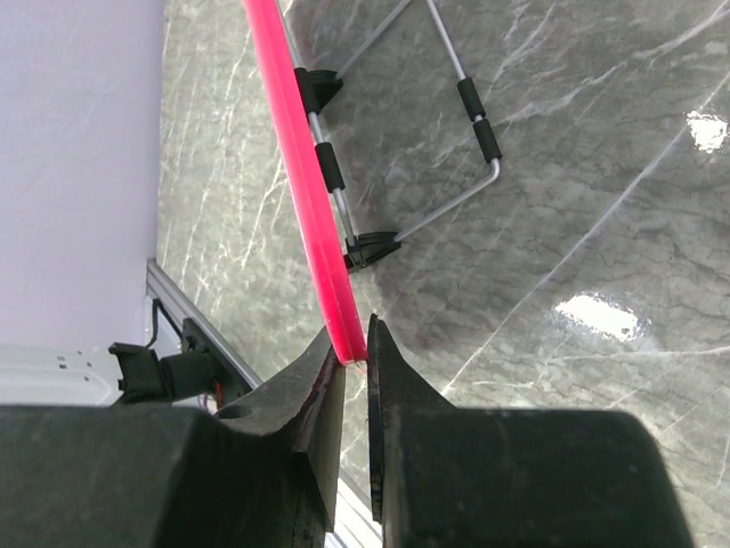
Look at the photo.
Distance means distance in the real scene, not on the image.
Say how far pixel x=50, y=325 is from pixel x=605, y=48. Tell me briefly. 86.8cm or so.
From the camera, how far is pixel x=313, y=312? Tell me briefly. 44.4cm.
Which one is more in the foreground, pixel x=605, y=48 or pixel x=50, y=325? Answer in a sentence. Pixel x=605, y=48 is nearer.
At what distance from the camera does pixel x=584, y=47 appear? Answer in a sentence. I'd estimate 23.6cm.
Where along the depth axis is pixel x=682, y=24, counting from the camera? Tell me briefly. Roughly 20.4cm.
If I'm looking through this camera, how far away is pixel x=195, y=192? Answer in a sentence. The camera is 62.5cm from pixel x=195, y=192.
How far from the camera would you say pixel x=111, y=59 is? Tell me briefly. Roughly 65.0cm.
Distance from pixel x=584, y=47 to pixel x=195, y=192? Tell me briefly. 53.2cm or so.
